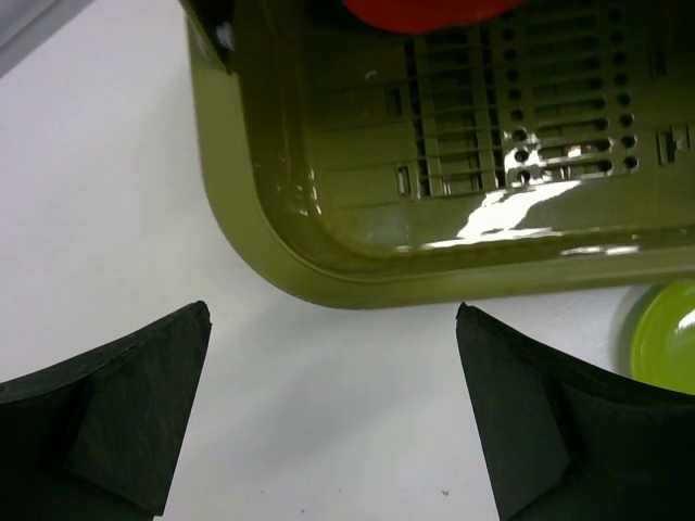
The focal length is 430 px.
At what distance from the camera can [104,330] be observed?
0.400 metres

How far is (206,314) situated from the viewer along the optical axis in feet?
0.491

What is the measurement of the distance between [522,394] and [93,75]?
45.7 centimetres

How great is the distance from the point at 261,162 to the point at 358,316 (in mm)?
176

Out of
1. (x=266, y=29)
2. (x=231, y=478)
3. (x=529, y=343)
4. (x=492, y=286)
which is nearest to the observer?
(x=529, y=343)

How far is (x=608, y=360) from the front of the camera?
337 mm

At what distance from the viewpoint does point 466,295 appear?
0.646 feet

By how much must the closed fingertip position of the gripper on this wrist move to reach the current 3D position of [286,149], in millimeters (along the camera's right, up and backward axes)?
(-43, 103, -171)

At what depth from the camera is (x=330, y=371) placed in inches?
14.57

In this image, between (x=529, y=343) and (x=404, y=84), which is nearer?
(x=529, y=343)

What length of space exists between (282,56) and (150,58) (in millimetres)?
140

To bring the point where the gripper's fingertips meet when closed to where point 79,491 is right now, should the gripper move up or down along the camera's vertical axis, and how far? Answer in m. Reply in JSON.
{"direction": "down", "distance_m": 0.024}

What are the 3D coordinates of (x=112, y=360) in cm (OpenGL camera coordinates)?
(-5.2, -2.2, -9.2)

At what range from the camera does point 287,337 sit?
1.230 ft

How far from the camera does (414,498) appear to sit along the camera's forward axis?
36.2 cm

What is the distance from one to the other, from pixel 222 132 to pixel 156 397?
0.457ft

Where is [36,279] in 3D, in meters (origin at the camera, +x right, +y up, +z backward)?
(-0.306, -0.018, -0.409)

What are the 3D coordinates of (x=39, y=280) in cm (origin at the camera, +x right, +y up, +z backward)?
(-30.2, -1.9, -40.8)

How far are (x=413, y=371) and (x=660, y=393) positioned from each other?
29.6 centimetres

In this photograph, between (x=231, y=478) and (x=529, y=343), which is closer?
(x=529, y=343)

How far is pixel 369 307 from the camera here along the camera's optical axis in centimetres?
20.3

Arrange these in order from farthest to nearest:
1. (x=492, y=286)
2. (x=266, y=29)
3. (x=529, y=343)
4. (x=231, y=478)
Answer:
1. (x=231, y=478)
2. (x=266, y=29)
3. (x=492, y=286)
4. (x=529, y=343)

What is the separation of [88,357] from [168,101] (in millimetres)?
351

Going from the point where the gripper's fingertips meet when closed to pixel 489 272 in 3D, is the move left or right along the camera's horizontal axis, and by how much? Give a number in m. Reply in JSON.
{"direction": "right", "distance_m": 0.069}

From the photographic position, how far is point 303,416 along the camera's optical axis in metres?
0.375

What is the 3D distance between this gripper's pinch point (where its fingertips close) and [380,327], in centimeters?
21.9

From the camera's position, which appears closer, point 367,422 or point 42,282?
point 367,422
